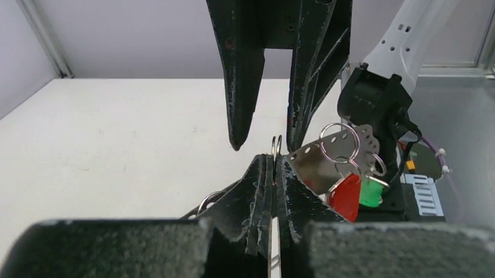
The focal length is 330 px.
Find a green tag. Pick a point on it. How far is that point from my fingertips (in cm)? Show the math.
Where the fingertips would meet: pixel (274, 163), depth ≈ 14.9 cm
Green tag: pixel (372, 190), depth ≈ 43.3 cm
Forward = object depth − fingertip depth = 43.3 − 14.9 = 28.4 cm
Right of the fingertips ≈ 12.5 cm
Down from the fingertips ≈ 7.2 cm
Straight-line distance = √(forward² + right² + down²) = √(28.4² + 12.5² + 7.2²) = 31.9 cm
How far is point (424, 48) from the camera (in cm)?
40.6
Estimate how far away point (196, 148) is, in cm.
55.7
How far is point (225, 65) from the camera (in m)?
0.17
